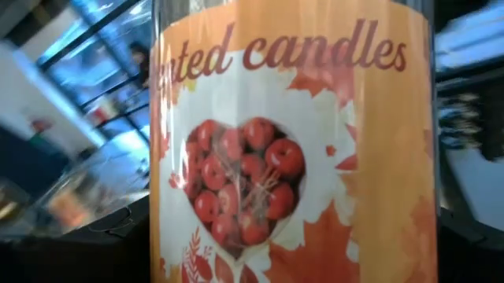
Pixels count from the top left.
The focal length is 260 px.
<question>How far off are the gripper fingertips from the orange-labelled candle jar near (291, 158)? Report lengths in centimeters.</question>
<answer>about 6.3 cm</answer>
